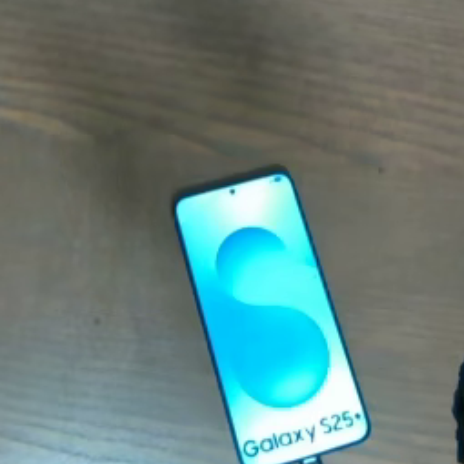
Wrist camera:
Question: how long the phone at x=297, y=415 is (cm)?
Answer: 16.1 cm.

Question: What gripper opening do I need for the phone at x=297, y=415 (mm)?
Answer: 74 mm or so.

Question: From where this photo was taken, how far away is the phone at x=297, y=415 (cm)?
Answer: Depth: 32.2 cm.

